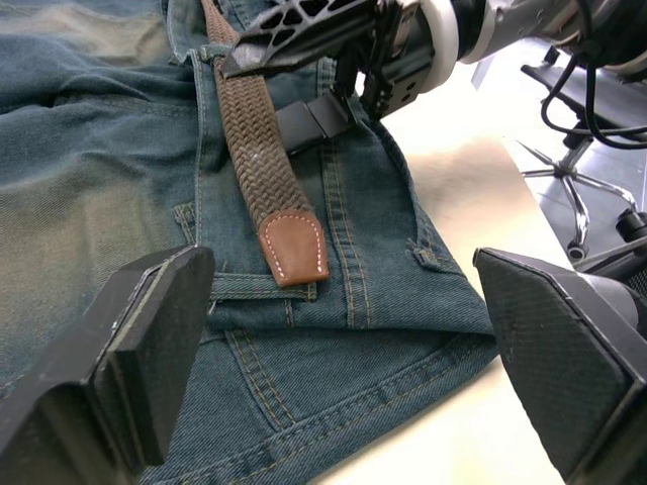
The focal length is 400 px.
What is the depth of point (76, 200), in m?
0.194
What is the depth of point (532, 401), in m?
0.078
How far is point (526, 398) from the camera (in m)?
0.080
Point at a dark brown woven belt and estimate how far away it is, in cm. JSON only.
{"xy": [288, 227], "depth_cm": 18.7}
